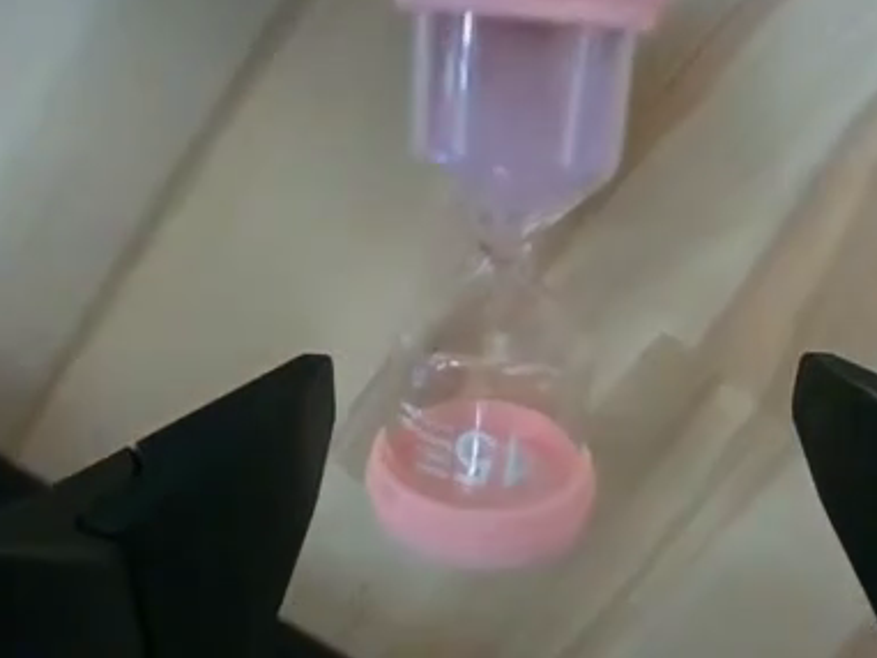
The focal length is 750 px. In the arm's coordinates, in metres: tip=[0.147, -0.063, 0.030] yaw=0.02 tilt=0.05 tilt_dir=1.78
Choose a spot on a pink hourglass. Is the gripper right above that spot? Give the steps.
Pink hourglass: at (500, 247)
Spot straight below the gripper: (553, 280)
Offset right in the image ≈ -0.011 m
Offset up in the image ≈ 0.007 m
Image right, in the arm's axes = (cos(yaw), sin(yaw)) = (cos(0.02), sin(0.02)) = (1.000, 0.020)
Image up, in the arm's axes = (-sin(yaw), cos(yaw)) = (-0.020, 1.000)
Move = offset right × image right + offset up × image up = -0.011 × (1.000, 0.020) + 0.007 × (-0.020, 1.000) = (-0.011, 0.007) m
Target = tip + move = (0.147, -0.063) + (-0.011, 0.007) = (0.136, -0.056) m
Distance to move = √((-0.011)² + 0.007²) = 0.013 m
Lined up (within 0.02 m)? 0.013 < 0.02, so yes
